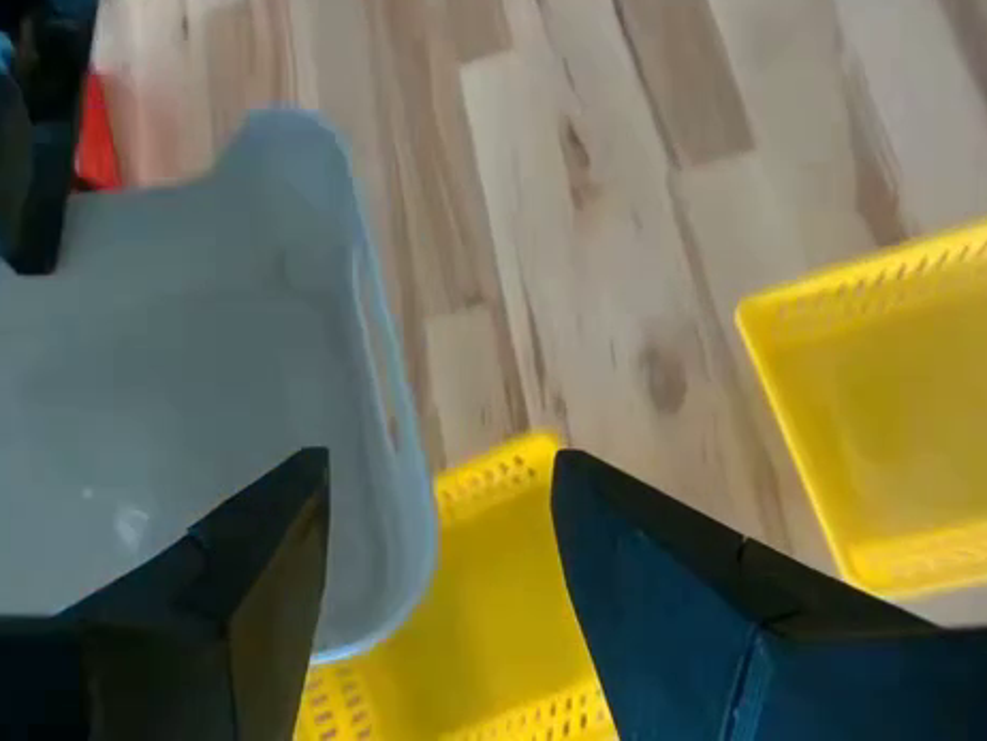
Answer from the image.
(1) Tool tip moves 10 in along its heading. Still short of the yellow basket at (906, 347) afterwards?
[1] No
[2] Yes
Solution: [1] No
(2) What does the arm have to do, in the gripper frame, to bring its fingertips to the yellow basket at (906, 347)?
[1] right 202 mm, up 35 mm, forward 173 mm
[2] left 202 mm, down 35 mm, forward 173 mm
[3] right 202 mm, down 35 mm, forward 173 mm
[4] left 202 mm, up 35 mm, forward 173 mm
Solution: [3] right 202 mm, down 35 mm, forward 173 mm
